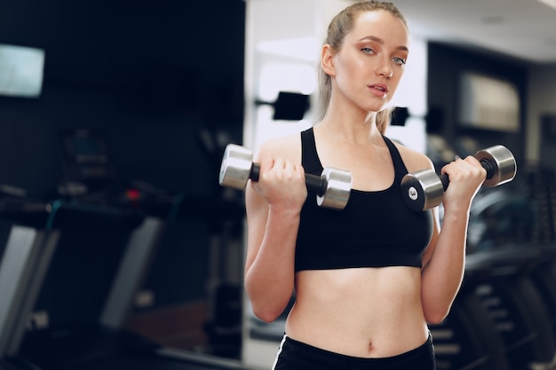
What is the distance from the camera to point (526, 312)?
417 centimetres

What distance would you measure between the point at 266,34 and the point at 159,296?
7.63 feet

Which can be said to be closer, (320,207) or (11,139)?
(320,207)

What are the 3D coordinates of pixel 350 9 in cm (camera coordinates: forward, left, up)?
(130, -14, 34)

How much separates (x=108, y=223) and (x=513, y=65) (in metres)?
3.25

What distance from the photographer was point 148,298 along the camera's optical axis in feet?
15.7

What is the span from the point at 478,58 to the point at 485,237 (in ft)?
5.42

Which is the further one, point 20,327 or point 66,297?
point 66,297

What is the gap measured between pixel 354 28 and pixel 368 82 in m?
0.11

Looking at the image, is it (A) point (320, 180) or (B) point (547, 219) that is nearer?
(A) point (320, 180)

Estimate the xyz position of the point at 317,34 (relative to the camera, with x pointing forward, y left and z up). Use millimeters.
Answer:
(3043, -177, 677)

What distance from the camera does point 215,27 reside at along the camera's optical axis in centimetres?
531

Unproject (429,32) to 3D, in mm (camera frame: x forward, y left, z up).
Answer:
(5082, -1134, 1144)

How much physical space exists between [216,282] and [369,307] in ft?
10.8

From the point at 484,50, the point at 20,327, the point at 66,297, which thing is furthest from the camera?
the point at 484,50

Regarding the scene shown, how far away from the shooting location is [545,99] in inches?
190

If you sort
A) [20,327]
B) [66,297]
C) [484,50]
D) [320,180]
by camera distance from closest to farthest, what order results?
[320,180], [20,327], [66,297], [484,50]

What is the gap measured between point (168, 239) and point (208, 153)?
102 centimetres

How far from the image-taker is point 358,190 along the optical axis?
1.23 meters

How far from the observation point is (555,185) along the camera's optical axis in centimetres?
489

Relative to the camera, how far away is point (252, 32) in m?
3.40

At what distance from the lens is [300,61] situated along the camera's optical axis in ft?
10.3

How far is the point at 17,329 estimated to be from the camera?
3.51 m
